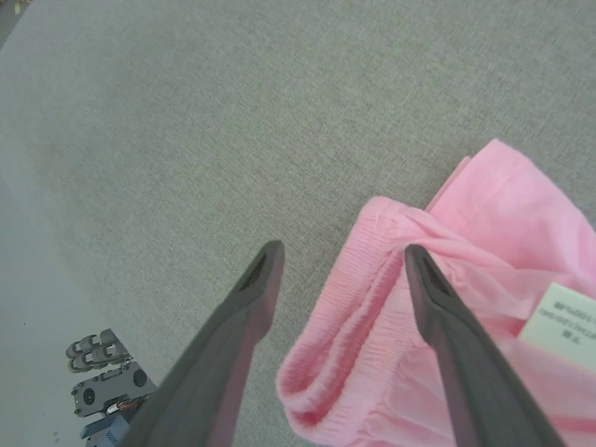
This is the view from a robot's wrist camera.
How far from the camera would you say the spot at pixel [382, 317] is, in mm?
127 millimetres
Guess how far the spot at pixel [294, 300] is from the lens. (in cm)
18.5 centimetres
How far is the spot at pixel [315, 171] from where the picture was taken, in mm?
188 millimetres
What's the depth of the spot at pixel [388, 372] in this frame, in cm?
12.7 centimetres
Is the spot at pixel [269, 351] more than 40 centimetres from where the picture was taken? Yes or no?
no
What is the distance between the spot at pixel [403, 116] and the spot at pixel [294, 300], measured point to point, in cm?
12.5 centimetres
